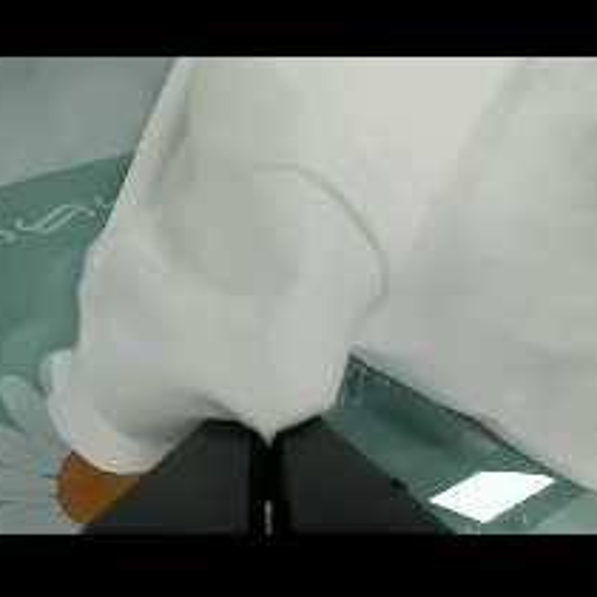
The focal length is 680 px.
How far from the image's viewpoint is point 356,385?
352 mm

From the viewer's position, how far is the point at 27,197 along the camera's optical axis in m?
0.285

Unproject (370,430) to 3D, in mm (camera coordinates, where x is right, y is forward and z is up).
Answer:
(37, 353, -68)

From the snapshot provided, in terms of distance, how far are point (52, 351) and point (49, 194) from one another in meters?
0.067

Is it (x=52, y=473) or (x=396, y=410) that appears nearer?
(x=52, y=473)

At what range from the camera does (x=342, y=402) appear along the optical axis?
348mm

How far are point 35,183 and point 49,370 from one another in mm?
80

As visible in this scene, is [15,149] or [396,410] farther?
[396,410]

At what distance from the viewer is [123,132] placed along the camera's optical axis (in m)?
0.306

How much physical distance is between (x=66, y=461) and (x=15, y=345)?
2.13 inches

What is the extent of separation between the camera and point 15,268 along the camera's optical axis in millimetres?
282

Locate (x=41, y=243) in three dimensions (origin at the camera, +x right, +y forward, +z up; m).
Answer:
(-0.109, 0.287, 0.024)

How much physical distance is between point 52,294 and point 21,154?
0.197 ft

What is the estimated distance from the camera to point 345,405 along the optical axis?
1.144 ft

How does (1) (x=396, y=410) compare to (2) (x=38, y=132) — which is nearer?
(2) (x=38, y=132)

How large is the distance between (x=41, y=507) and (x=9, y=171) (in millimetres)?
141

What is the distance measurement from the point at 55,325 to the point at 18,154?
0.074 meters

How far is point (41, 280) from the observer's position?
28.7 cm

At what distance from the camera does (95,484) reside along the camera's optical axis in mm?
290

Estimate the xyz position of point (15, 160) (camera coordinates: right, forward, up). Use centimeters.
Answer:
(-11.9, 28.4, 5.8)

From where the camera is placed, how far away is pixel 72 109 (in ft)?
0.969
